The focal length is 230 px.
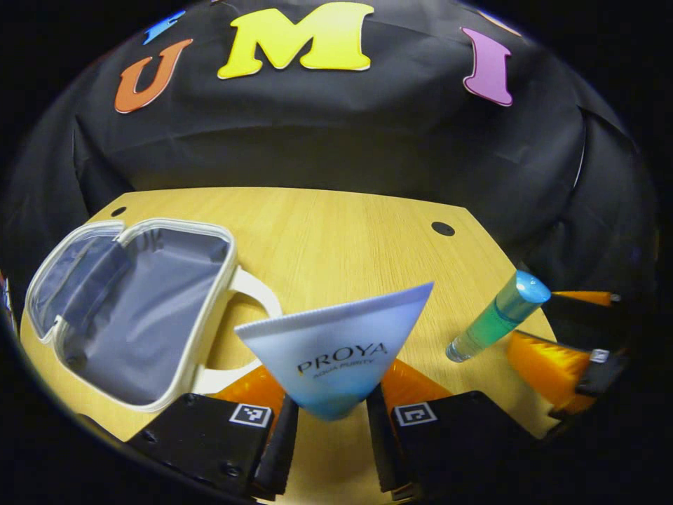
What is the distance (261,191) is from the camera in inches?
19.20

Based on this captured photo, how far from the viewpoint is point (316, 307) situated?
254 mm

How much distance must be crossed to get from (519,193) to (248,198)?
73.0 centimetres

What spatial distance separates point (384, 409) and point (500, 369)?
0.24 m

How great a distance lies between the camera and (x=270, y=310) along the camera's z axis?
21.3 cm

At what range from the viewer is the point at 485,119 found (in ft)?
1.11

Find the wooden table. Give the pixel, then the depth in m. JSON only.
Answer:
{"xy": [339, 231], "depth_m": 0.384}

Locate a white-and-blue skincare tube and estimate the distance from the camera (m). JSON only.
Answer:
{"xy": [336, 347], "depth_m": 0.068}

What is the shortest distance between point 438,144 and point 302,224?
366 millimetres

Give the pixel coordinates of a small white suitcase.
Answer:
(132,308)

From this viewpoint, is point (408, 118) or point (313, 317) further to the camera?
point (408, 118)

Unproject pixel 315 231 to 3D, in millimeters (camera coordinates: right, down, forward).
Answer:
(-35, -40, 378)

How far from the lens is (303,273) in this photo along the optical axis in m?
0.30

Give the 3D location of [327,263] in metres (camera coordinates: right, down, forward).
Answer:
(-0.013, 0.018, 0.318)

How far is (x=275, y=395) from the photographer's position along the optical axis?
0.08 metres

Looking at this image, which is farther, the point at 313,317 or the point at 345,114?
the point at 345,114

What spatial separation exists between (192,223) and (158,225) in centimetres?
7.8

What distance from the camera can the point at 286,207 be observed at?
0.44 metres

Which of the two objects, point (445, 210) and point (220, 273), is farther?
point (445, 210)

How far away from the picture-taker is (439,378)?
7.37 inches

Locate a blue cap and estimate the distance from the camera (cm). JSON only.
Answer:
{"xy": [523, 292], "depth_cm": 12.4}
